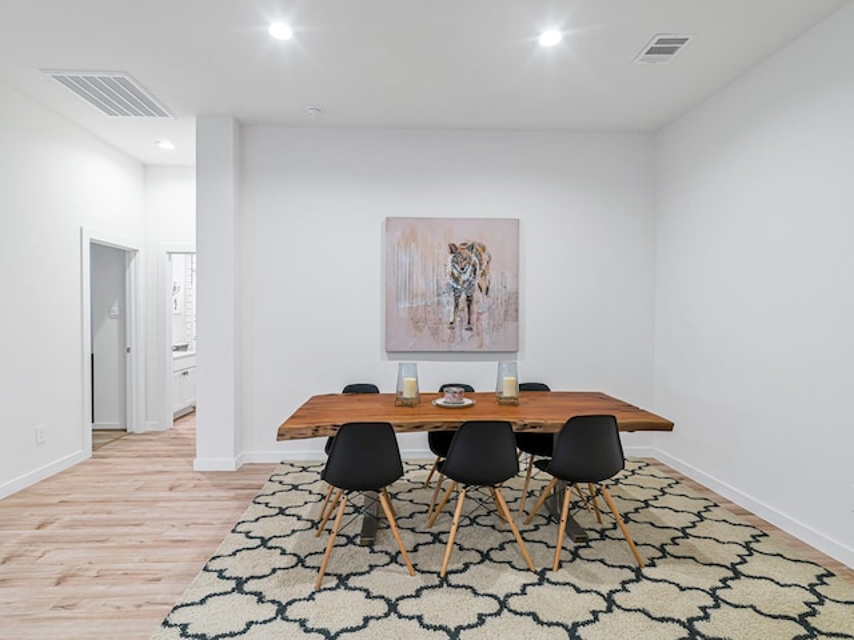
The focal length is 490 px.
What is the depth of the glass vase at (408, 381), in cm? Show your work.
Endpoints: (409, 362), (407, 405)
Real size: about 26.3 cm
Apparent size = sqrt((409 - 407)^2 + (405 - 362)^2) = 43 px
Depth = focal length * real size / apparent size = 490 * 26.3 / 43 = 299.7 cm
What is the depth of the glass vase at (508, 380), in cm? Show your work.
Endpoints: (509, 360), (507, 404)
Real size: about 27.0 cm
Apparent size = sqrt((509 - 507)^2 + (404 - 360)^2) = 44 px
Depth = focal length * real size / apparent size = 490 * 27.0 / 44 = 300.7 cm
